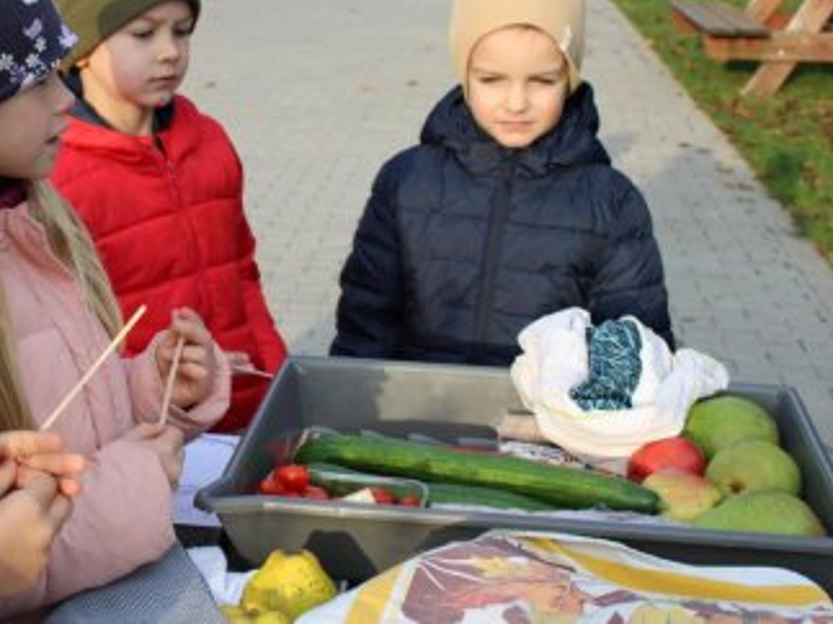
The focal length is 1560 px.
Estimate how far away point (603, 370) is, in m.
2.473
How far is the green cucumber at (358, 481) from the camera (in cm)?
221.9
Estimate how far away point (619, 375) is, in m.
2.466
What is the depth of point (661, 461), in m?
2.383
